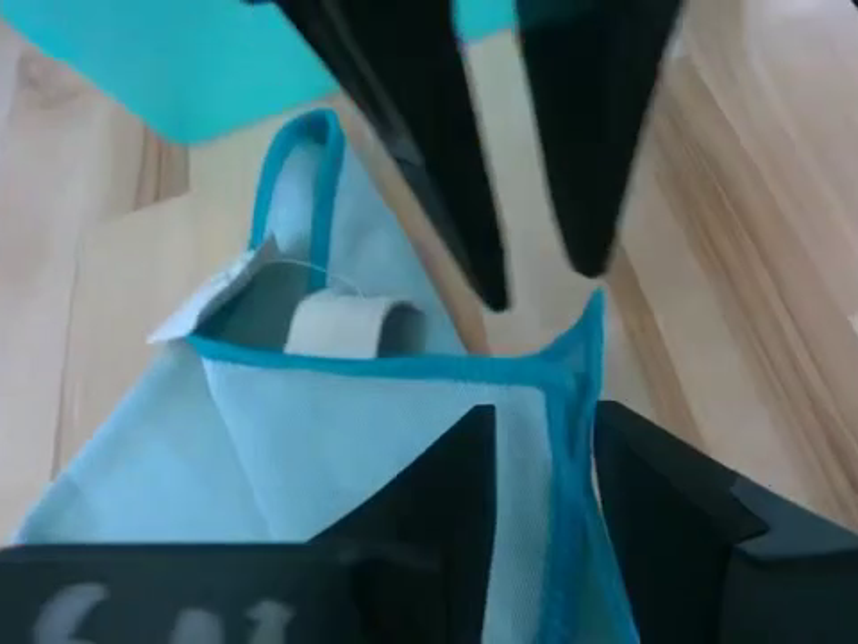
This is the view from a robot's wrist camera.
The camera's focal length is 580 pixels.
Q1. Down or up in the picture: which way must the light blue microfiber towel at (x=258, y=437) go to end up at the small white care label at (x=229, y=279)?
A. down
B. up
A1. B

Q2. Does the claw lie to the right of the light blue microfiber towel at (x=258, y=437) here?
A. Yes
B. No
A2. A

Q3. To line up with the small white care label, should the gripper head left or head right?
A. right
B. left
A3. B

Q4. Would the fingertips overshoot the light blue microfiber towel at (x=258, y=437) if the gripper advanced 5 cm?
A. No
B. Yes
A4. B

